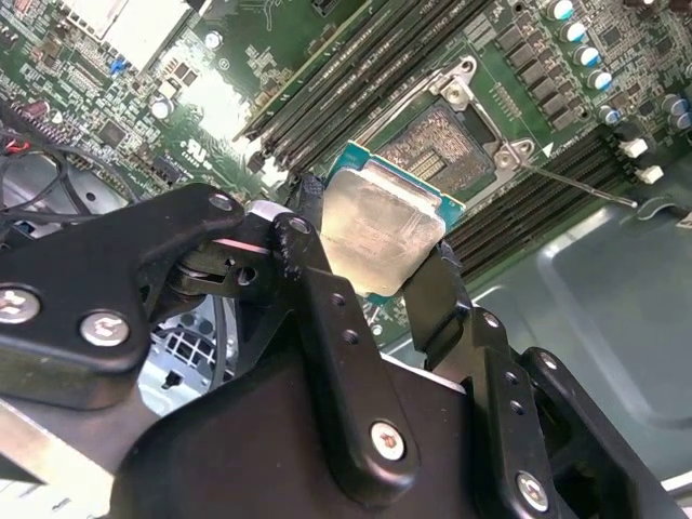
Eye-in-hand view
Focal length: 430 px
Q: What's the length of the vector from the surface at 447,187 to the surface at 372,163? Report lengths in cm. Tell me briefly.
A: Close to 12.0 cm.
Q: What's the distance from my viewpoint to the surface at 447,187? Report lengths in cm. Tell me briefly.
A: Roughly 24.3 cm.
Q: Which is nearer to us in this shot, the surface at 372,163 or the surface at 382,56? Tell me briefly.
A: Going with the surface at 372,163.
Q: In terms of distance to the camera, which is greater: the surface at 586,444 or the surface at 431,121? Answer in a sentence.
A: It would be the surface at 431,121.
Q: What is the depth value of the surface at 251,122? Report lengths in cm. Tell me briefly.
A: Looks like 22.6 cm.
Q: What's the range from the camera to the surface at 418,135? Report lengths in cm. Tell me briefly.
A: 22.7 cm, roughly.
